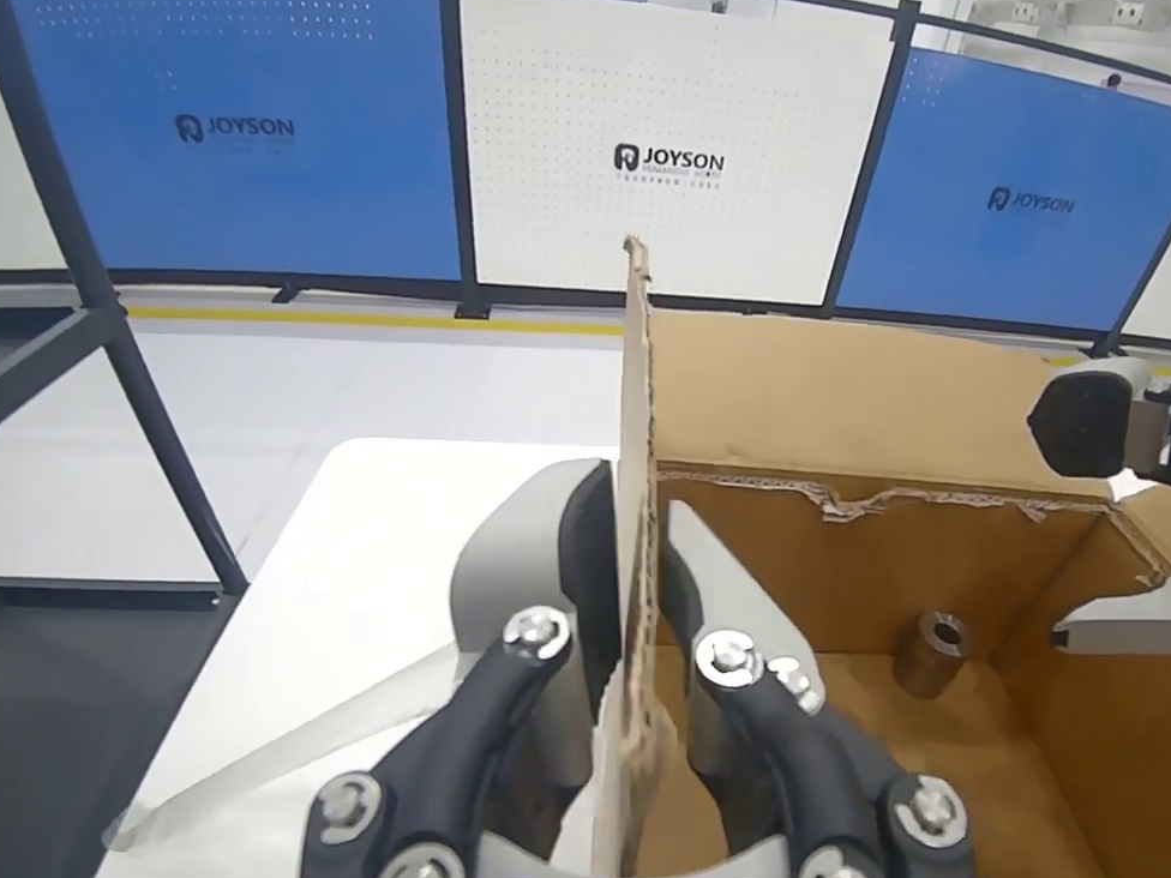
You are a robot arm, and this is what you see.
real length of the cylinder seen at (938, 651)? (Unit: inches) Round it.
2 in
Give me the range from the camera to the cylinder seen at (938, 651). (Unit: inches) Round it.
14 in
